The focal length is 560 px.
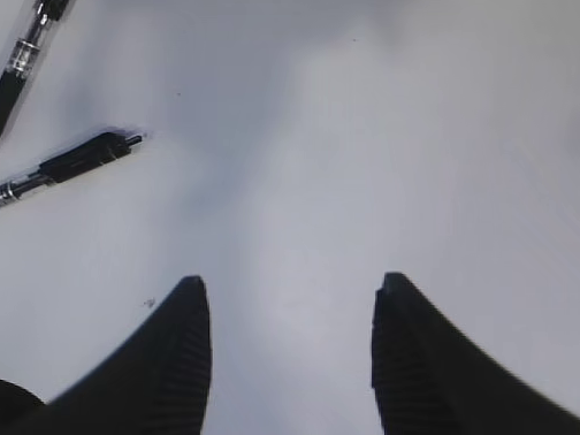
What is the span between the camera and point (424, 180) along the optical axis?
32.1 cm

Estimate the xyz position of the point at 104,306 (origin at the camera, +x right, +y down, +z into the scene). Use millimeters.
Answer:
(-108, 51, 335)

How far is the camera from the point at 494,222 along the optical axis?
0.33 m

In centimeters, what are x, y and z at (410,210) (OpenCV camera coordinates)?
(6.9, -0.4, 32.4)

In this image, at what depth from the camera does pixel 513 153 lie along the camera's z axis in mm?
318

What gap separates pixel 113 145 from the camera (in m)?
0.31

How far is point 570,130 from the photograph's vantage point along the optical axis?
31.6 centimetres

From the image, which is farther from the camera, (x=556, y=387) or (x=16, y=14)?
(x=556, y=387)

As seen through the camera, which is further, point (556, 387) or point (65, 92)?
point (556, 387)

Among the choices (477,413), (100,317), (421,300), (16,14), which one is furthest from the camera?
(100,317)

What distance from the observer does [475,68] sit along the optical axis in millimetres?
309

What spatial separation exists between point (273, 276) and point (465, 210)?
117 mm

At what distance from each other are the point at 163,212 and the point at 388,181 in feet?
0.42

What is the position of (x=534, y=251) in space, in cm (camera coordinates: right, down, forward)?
(14.1, 1.9, 32.9)

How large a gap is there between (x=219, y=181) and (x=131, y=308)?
3.58 inches

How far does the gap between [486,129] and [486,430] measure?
0.893 ft

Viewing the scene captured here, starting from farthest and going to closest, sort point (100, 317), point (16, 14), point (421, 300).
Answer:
point (100, 317) > point (16, 14) > point (421, 300)

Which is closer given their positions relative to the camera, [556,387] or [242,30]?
[242,30]

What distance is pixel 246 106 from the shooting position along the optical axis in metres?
0.31

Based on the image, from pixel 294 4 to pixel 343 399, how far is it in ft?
0.76

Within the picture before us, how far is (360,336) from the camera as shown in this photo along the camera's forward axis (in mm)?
339

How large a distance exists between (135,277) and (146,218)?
36 millimetres

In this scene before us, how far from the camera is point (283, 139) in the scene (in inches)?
12.46
